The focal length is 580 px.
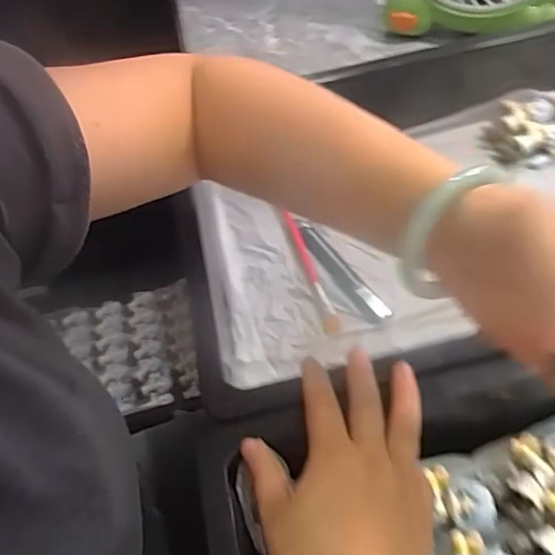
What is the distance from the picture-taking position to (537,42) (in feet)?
1.955

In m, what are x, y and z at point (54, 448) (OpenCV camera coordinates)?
(-0.099, 0.076, 0.254)

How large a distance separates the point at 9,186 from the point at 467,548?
0.301 m

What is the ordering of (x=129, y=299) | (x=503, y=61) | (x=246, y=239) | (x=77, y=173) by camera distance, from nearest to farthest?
(x=77, y=173), (x=246, y=239), (x=503, y=61), (x=129, y=299)

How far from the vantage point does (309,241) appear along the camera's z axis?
1.702 ft

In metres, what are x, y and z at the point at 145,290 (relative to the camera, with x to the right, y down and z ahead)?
(-0.252, 0.025, 1.100)

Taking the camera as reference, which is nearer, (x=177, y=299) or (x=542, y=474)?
(x=542, y=474)

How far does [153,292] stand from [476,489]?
2.787 feet

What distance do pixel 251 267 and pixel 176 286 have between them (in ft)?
2.076

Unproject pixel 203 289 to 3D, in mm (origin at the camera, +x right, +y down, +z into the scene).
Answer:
(-144, 23, 1115)

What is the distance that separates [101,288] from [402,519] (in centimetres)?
91.7

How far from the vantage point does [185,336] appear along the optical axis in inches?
39.58

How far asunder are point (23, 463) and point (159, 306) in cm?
85.9

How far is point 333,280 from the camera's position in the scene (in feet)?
1.607

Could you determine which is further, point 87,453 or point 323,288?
point 323,288

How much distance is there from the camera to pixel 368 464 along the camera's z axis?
27.8cm

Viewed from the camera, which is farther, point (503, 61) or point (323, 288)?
point (503, 61)

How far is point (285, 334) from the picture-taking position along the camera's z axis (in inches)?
18.17

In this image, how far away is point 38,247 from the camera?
0.297m

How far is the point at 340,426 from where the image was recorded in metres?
0.294

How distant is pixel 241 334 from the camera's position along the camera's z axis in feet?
1.497

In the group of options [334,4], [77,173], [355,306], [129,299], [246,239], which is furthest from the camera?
[129,299]

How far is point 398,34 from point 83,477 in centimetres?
62.5
